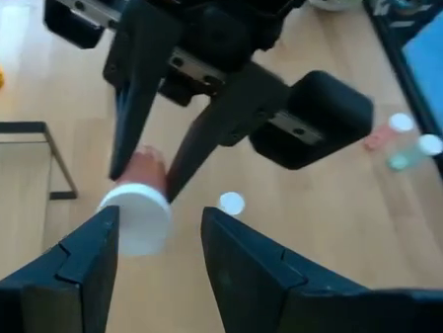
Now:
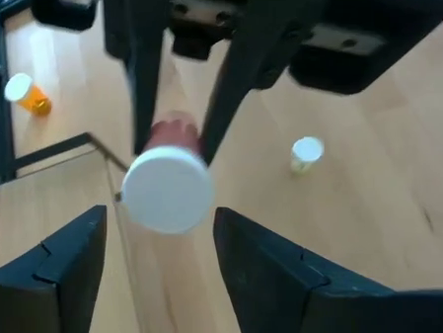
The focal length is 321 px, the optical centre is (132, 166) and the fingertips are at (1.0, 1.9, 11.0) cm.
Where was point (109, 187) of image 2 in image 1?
[46, 182]
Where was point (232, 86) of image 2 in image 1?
[205, 138]
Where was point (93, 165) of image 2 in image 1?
[36, 156]
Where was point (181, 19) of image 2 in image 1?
[175, 68]
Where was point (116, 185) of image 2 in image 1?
[54, 183]
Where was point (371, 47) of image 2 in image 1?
[313, 140]
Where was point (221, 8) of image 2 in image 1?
[209, 71]
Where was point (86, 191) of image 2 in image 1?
[21, 179]
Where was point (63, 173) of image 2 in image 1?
[0, 154]
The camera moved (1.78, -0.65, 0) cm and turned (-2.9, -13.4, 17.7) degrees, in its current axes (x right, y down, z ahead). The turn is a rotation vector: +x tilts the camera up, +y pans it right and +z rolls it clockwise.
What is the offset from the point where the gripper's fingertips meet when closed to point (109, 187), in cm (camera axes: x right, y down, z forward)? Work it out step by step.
Same point in image 1: (46, 182)
Lens distortion: small
Without the rotation = (46, 182) rotated by (2.9, 13.4, -17.7) degrees = (128, 179)
Parallax in x = 128 - 109 = 19 px
Pixels from centre = 128 - 132 = -4 px
Depth = (focal length * move right - pixels from centre * move ahead) / parallax = (321 * 1.78 - (-4) * 0) / 19 = (571.38 - 0) / 19 = 571.38 / 19 = 30.1 cm
Right of the camera = (x - centre x) * depth / focal length = (109 - 132) * 30.1 / 321 = -2.2 cm
Down from the camera = (y - centre y) * depth / focal length = (187 - 166) * 30.1 / 321 = 2.0 cm
From the fingertips = (right, down, depth) - fingertips = (-2.2, 2.0, 30.1) - (1.0, 1.9, 11.0) = (-3.2, 0.1, 19.1) cm
Between the fingers? no
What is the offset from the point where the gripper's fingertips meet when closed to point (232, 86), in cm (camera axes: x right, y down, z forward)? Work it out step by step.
Same point in image 1: (205, 138)
Lens distortion: small
Without the rotation = (205, 138) rotated by (2.9, 13.4, -17.7) degrees = (273, 84)
Parallax in x = 273 - 232 = 41 px
Pixels from centre = 273 - 132 = 141 px
Depth = (focal length * move right - pixels from centre * move ahead) / parallax = (321 * 1.78 - 141 * 0) / 41 = (571.38 - 0) / 41 = 571.38 / 41 = 13.9 cm
Right of the camera = (x - centre x) * depth / focal length = (232 - 132) * 13.9 / 321 = 4.3 cm
Down from the camera = (y - centre y) * depth / focal length = (86 - 166) * 13.9 / 321 = -3.5 cm
From the fingertips = (right, down, depth) - fingertips = (4.3, -3.5, 13.9) - (1.0, 1.9, 11.0) = (3.3, -5.4, 2.9) cm
Between the fingers? no
